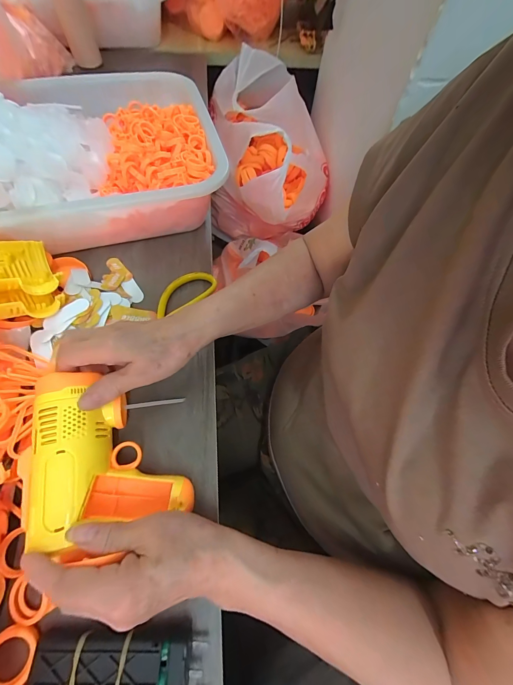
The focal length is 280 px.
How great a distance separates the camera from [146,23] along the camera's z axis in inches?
25.13

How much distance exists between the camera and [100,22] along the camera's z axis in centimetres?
59.5

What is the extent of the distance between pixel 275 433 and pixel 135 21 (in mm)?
909

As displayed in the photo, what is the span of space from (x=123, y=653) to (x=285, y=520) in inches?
7.30

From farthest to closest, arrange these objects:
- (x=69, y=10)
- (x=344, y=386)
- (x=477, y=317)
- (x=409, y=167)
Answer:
(x=69, y=10)
(x=344, y=386)
(x=409, y=167)
(x=477, y=317)

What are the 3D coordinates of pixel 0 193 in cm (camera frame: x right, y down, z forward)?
(-28.9, -16.8, 31.9)

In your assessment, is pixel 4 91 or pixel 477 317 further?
pixel 4 91

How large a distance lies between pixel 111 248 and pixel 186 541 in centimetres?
36.4

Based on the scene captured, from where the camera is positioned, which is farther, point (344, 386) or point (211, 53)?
point (211, 53)

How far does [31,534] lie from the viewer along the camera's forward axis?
201 mm

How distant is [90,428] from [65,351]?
0.223 ft

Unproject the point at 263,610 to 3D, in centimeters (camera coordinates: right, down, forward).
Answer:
(0.5, 19.1, 20.2)

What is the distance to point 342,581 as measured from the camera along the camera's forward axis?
21.4 centimetres

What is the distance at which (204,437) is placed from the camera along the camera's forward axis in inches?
11.50

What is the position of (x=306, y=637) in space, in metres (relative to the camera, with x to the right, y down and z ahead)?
(0.035, 0.209, 0.200)

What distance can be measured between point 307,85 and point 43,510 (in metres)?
0.983

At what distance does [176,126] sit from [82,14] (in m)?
0.477

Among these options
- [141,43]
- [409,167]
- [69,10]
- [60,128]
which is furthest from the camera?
[141,43]

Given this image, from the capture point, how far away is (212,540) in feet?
0.658

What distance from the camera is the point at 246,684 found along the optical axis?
0.424 m

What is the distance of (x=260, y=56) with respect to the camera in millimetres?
594

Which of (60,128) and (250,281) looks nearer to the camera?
(250,281)

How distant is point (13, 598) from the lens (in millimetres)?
222
